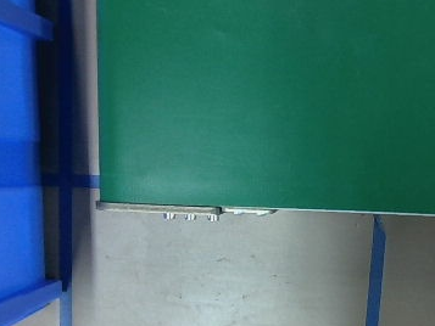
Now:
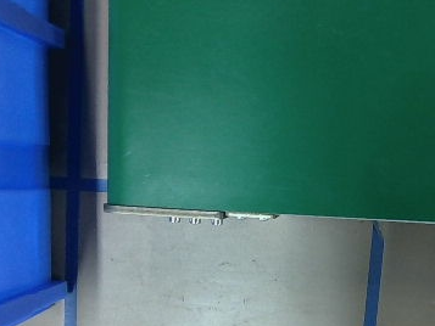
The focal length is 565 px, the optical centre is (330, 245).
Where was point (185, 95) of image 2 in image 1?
[177, 87]
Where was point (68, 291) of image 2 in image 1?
[63, 290]
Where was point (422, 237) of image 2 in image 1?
[424, 230]
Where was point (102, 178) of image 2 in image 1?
[95, 174]
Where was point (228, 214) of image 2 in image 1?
[224, 210]
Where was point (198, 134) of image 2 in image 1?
[191, 127]
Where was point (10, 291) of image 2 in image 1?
[2, 292]
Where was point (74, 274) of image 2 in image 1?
[69, 272]
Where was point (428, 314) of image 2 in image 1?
[431, 308]
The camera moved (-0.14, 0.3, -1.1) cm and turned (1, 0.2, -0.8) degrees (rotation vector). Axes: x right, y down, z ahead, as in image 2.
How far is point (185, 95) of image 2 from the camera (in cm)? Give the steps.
Match in image 1: (177, 87)
Lens distortion: small
With the camera's turn undone = (177, 87) rotated by (-1, -0.2, 0.8) degrees = (178, 95)
Shift in x = 178 - 185 = -7 px, too small to triangulate
Estimated depth ≈ 36.1 cm
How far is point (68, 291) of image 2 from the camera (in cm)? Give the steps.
Match in image 1: (63, 290)
Lens distortion: small
With the camera's turn undone = (63, 290) rotated by (-1, -0.2, 0.8) degrees = (60, 296)
Shift in x = 60 - 68 = -8 px, too small to triangulate
Estimated depth ≈ 44.5 cm
